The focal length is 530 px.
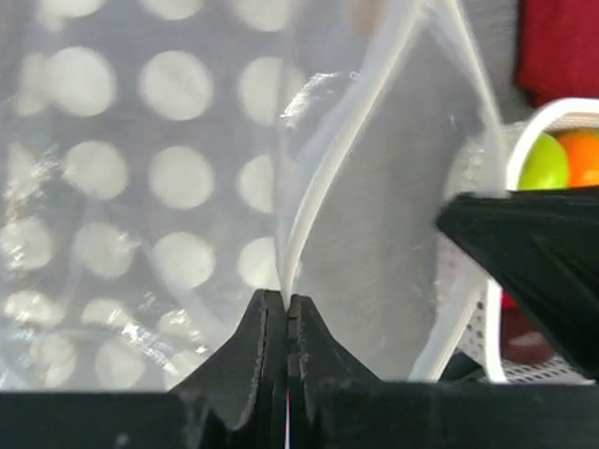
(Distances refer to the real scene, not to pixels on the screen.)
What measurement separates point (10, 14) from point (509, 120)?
0.391m

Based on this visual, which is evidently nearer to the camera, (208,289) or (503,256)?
(503,256)

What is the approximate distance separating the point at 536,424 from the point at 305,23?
36.0cm

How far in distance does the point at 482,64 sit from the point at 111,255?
0.333 m

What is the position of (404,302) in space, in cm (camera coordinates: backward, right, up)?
(-44.5, 8.8, -6.6)

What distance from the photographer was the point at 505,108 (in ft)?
1.539

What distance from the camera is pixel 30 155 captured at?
294 mm

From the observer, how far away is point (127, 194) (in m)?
0.322

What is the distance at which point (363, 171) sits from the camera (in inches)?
15.92

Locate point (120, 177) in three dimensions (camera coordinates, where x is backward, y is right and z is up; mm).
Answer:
(-319, -108, 28)

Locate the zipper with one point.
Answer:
[331,165]

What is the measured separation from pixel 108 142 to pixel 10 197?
62mm

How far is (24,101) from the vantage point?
28.8 cm

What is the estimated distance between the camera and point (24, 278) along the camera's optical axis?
0.987 feet

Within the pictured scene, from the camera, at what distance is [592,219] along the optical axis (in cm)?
16.9

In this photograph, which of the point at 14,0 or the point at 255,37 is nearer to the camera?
the point at 14,0

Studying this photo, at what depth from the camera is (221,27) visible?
334 millimetres

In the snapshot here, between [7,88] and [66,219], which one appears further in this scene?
[66,219]
